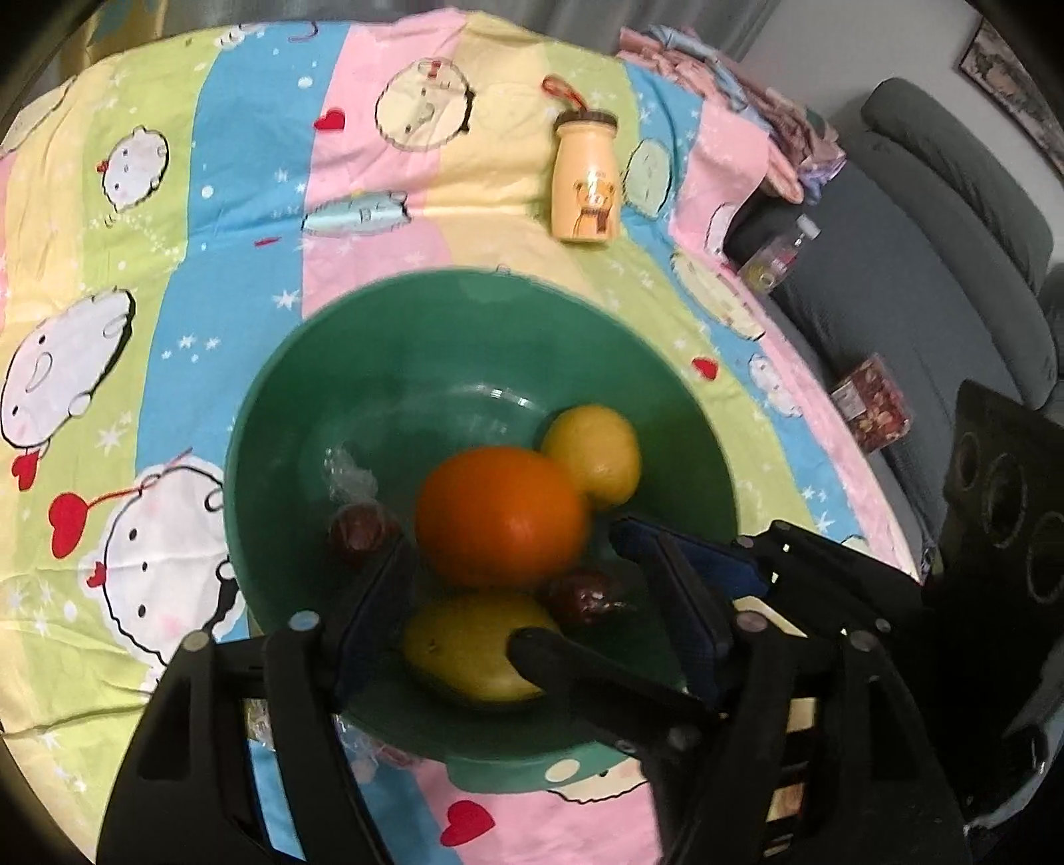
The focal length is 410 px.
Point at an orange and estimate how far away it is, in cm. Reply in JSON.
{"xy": [500, 518], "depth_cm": 13.1}
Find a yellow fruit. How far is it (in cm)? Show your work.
Position in the image: (592, 442)
Edge pixels: (562, 412), (635, 490)
Size in the image = √((635 − 562)² + (490 − 412)²) = 107 px
Physical size ≈ 5.5 cm
Depth = focal length × physical size ÷ size in the image = 410 × 5.5 ÷ 107 = 21.1 cm
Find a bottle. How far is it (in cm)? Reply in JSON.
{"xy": [585, 208], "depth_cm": 33.9}
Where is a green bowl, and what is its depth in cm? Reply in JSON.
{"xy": [415, 370], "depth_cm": 20.8}
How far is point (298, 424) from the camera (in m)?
0.152
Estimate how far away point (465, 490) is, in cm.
13.8
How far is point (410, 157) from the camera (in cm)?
28.8
